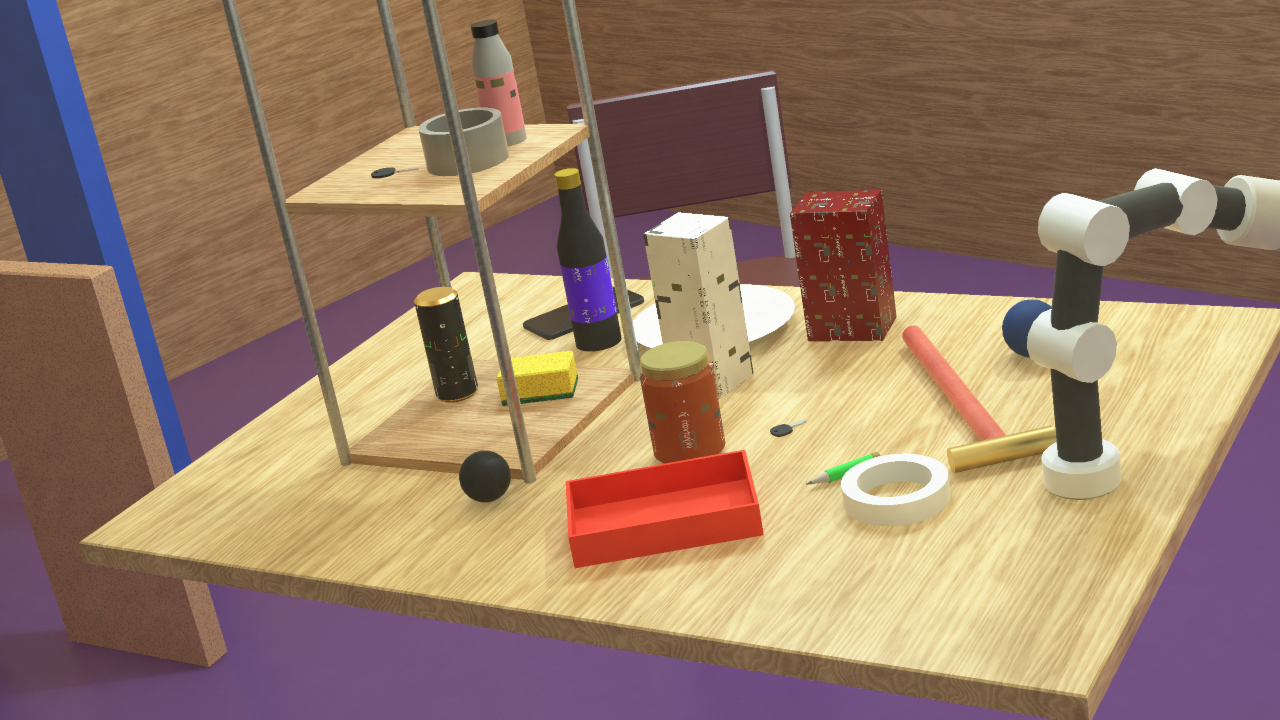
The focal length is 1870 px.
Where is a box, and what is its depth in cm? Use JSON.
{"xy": [844, 265], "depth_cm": 224.0}
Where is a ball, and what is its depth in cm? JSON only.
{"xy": [484, 476], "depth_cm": 201.5}
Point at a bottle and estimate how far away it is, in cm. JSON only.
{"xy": [496, 79], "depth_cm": 209.5}
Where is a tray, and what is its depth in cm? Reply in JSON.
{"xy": [662, 509], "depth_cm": 195.9}
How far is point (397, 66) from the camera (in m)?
2.24
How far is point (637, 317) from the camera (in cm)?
241.3
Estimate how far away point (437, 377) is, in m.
2.27
